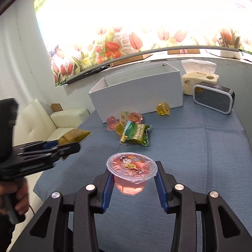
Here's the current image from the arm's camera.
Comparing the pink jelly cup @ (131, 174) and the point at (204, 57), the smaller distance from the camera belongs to the pink jelly cup @ (131, 174).
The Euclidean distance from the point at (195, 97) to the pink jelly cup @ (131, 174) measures 35 cm.
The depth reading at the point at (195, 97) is 33 cm.
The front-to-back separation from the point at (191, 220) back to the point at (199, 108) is 28 cm.
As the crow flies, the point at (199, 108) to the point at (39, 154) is 41 cm.
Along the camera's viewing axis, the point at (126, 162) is 11 cm out.
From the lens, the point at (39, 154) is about 13 cm away.
